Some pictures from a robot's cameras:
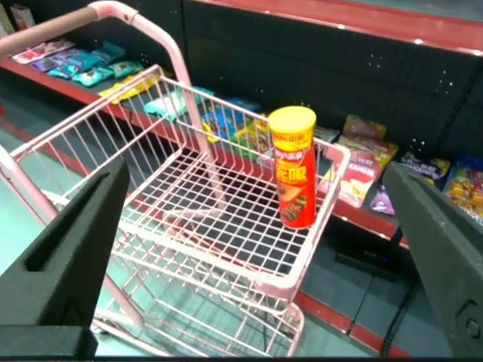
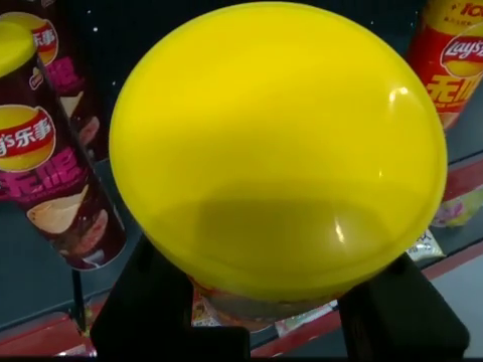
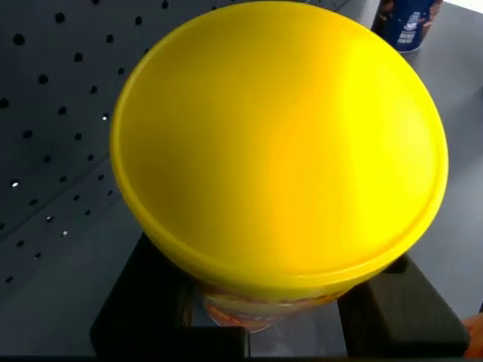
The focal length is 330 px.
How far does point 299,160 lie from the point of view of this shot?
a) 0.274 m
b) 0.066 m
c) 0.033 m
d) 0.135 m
b) 0.066 m
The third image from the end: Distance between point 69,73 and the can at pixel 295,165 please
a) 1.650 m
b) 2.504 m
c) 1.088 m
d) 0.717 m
c) 1.088 m
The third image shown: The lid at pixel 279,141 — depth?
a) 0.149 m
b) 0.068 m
b) 0.068 m
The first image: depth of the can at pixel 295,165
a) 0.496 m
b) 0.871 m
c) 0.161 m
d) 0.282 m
a) 0.496 m
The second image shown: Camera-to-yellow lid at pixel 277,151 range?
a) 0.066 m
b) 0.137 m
a) 0.066 m
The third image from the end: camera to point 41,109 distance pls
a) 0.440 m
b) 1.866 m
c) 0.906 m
b) 1.866 m
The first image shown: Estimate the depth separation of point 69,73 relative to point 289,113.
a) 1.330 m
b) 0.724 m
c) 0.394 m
b) 0.724 m
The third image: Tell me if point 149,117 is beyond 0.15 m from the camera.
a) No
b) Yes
a) No
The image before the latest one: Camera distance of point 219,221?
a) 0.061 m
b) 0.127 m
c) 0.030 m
a) 0.061 m
